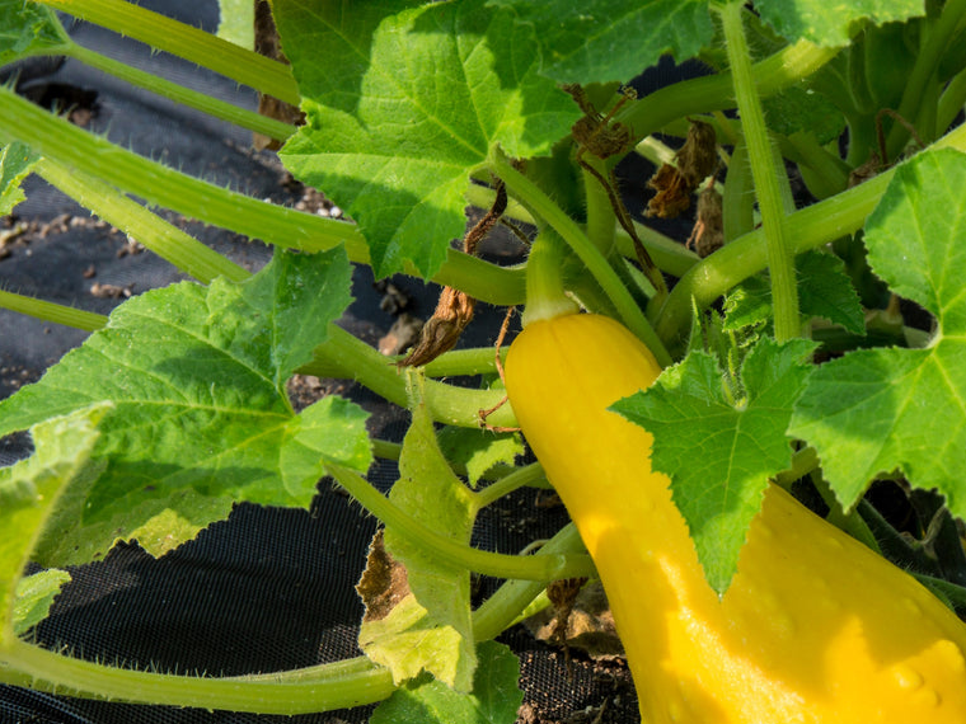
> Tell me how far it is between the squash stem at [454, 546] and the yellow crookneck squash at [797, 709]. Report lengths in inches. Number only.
3.6
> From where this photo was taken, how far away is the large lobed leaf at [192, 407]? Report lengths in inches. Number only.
14.6
